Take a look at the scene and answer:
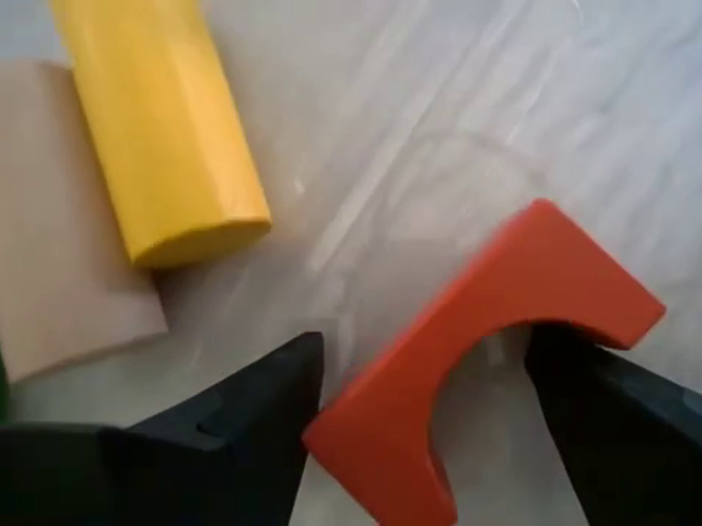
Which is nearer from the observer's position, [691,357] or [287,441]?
[287,441]

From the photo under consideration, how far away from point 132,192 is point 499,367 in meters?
0.082

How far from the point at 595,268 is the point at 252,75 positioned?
8.4 cm

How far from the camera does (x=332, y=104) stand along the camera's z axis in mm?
108

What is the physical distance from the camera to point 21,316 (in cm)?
8.5

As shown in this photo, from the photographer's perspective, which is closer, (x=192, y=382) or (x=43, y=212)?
(x=43, y=212)

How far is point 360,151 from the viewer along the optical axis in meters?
0.107

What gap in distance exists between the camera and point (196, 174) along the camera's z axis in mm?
85

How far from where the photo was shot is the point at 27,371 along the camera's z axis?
3.40 inches

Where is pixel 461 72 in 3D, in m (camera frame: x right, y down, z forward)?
(0.025, -0.043, 0.106)

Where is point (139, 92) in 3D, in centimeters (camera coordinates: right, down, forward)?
(-3.7, -3.0, 8.4)

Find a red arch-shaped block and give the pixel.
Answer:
(481, 330)

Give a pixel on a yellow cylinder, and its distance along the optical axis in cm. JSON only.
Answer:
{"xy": [160, 124], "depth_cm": 8.4}

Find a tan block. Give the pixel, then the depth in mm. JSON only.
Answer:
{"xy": [43, 219], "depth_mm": 86}

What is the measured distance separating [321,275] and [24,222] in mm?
57

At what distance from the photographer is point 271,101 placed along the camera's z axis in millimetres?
109

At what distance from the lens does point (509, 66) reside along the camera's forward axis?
0.105 meters

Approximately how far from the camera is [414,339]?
7.9 centimetres

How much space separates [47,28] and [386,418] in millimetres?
118

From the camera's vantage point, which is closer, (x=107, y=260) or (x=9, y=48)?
(x=107, y=260)
